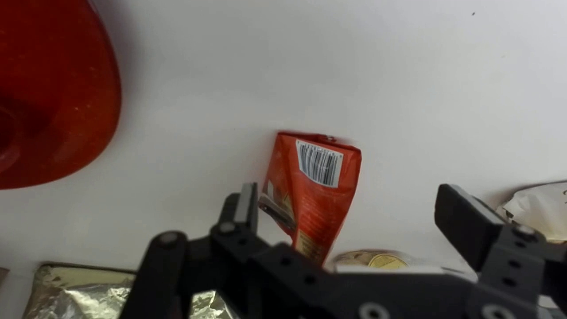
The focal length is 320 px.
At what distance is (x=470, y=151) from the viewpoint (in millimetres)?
294

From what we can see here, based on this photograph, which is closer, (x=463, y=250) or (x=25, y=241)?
(x=463, y=250)

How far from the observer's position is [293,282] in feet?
0.274

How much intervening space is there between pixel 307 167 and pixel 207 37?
0.111 meters

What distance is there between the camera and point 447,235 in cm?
15.1

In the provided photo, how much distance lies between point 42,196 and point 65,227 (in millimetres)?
61

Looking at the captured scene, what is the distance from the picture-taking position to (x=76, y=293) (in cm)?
40.2

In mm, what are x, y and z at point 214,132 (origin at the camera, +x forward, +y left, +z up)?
(254, 55, 22)

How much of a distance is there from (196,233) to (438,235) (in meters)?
0.302

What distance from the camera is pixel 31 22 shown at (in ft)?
0.576

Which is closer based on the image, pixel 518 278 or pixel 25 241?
pixel 518 278

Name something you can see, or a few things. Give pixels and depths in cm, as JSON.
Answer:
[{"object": "orange packet", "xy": [325, 200], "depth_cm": 24.1}]

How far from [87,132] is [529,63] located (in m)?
0.306

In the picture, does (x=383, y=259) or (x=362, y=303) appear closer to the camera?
(x=362, y=303)

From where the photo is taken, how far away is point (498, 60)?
0.220 m

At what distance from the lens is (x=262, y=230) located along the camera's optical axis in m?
0.389

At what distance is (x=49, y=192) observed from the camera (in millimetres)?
301

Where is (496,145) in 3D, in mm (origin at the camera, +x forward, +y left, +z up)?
(290, -188, 13)
